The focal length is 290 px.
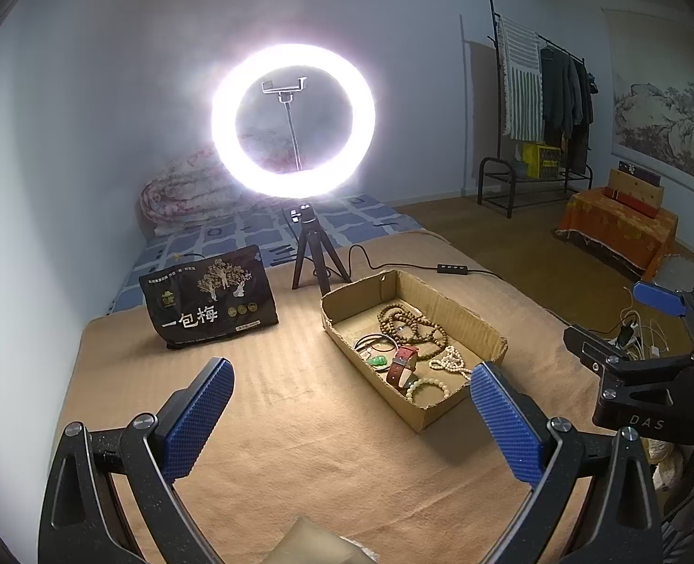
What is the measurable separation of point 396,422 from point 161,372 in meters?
0.405

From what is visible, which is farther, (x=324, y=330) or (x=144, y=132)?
(x=144, y=132)

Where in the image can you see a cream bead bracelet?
(425, 388)

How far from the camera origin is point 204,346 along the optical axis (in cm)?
47.9

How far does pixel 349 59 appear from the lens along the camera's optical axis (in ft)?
4.609

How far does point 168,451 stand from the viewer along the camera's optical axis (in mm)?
60

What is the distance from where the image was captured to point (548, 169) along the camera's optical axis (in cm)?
178.4

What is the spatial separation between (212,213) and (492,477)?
126.4 cm

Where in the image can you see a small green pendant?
[377,360]

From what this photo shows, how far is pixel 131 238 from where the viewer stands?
0.901 meters

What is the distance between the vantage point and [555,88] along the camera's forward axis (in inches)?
54.85

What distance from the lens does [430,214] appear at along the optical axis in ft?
6.248

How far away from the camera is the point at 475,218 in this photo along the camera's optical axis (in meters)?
1.790

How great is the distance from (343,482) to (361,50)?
203.5 cm

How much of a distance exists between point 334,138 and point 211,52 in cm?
130.8

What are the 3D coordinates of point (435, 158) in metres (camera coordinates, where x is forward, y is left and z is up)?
(1.962, -0.663, 0.932)

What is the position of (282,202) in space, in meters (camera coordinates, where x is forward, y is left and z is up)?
(1.255, 0.292, 0.362)

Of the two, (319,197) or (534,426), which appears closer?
(534,426)

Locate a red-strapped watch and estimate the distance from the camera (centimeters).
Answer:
(403, 364), 34.2 centimeters

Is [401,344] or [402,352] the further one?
[401,344]
